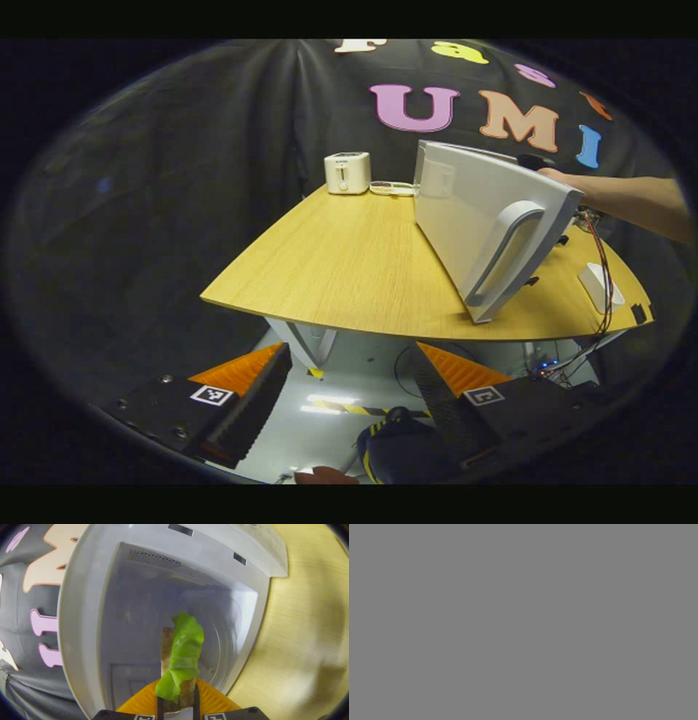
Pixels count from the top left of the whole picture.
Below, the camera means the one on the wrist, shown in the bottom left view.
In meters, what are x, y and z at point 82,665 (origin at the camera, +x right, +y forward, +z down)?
(-0.082, 0.089, 0.043)

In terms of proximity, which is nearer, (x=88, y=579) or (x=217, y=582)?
(x=88, y=579)

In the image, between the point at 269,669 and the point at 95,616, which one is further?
the point at 269,669

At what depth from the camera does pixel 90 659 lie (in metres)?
0.092

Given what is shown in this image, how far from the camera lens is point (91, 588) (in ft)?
0.258

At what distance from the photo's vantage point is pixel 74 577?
0.227ft

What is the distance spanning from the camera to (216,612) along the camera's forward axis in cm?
20.8

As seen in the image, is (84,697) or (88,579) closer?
(88,579)

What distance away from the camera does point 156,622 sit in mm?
340

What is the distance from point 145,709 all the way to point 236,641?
0.499 feet

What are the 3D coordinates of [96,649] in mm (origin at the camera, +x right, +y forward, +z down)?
(-65, 93, 25)

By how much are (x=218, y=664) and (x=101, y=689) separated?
16.9 cm

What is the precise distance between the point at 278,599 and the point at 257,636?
7.6cm

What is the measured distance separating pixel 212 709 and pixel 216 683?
127 millimetres

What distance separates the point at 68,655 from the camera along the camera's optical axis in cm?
8.1

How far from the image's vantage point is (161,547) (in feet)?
0.296

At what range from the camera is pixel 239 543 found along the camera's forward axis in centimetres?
10.0
